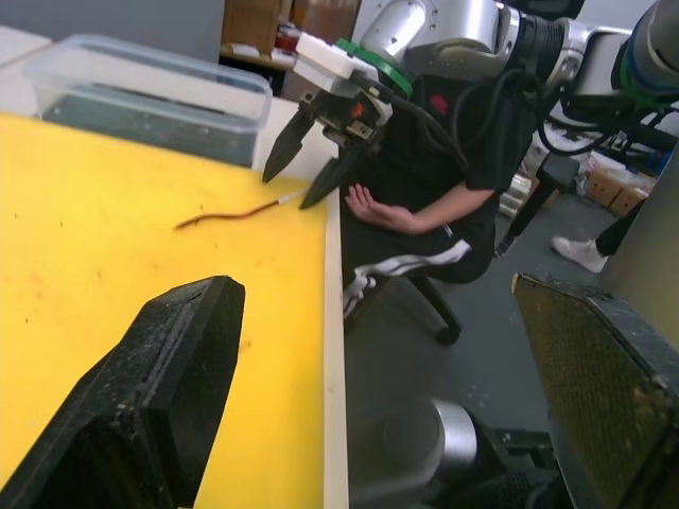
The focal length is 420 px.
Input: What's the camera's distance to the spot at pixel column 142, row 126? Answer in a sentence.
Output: The range from the camera to the spot at pixel column 142, row 126 is 36.7 cm.
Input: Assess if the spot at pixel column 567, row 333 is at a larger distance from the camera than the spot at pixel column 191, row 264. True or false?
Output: false
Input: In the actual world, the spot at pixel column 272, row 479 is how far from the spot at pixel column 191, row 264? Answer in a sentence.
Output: Taking depth into account, the spot at pixel column 272, row 479 and the spot at pixel column 191, row 264 are 14.7 cm apart.
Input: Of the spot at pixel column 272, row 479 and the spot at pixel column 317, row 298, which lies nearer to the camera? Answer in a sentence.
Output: Out of the spot at pixel column 272, row 479 and the spot at pixel column 317, row 298, closest to the camera is the spot at pixel column 272, row 479.
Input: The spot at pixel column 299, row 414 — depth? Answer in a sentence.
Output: By my estimate, the spot at pixel column 299, row 414 is 21.8 cm from the camera.
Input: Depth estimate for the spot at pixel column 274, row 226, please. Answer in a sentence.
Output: The spot at pixel column 274, row 226 sits 33.8 cm from the camera.
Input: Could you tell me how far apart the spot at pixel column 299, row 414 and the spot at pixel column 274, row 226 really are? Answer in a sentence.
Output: Going straight from the spot at pixel column 299, row 414 to the spot at pixel column 274, row 226 covers 16.4 cm.
